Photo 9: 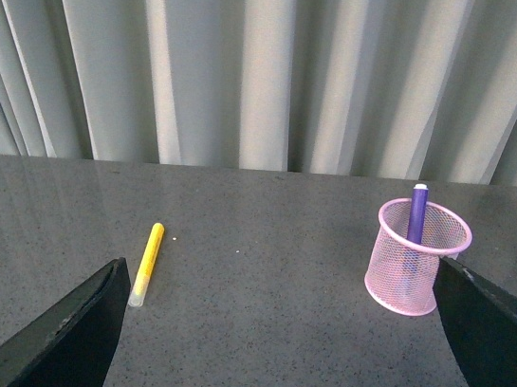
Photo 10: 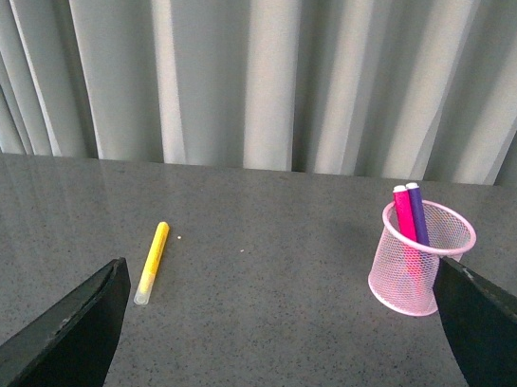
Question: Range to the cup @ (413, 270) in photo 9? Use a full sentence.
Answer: The cup @ (413, 270) in photo 9 sits 37.6 cm from the camera.

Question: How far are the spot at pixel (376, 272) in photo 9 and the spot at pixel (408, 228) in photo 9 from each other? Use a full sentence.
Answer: As the crow flies, the spot at pixel (376, 272) in photo 9 to the spot at pixel (408, 228) in photo 9 is 6.0 cm.

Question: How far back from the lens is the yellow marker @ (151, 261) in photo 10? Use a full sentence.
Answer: The yellow marker @ (151, 261) in photo 10 is at a depth of 44.3 cm.

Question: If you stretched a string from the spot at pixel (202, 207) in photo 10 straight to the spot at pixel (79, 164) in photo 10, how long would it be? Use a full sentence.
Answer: Measured in 3D, the distance from the spot at pixel (202, 207) in photo 10 to the spot at pixel (79, 164) in photo 10 is 26.9 cm.

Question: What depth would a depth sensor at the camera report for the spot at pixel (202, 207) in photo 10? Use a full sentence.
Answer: The camera is separated from the spot at pixel (202, 207) in photo 10 by 57.2 cm.

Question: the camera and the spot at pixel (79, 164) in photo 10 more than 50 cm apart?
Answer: yes

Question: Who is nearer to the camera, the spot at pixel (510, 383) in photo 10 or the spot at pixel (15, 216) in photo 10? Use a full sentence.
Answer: Of the spot at pixel (510, 383) in photo 10 and the spot at pixel (15, 216) in photo 10, the one in front from the camera's view is the spot at pixel (510, 383) in photo 10.

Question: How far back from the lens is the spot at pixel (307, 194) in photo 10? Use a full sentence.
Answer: The distance between the lens and the spot at pixel (307, 194) in photo 10 is 62.1 cm.

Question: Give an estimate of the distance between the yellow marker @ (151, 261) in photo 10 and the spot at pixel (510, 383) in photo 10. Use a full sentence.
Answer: The yellow marker @ (151, 261) in photo 10 and the spot at pixel (510, 383) in photo 10 are 40.9 cm apart.

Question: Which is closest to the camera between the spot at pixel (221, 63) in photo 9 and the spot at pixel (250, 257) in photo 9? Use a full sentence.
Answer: In the depth comparison of the spot at pixel (221, 63) in photo 9 and the spot at pixel (250, 257) in photo 9, the closer one is the spot at pixel (250, 257) in photo 9.

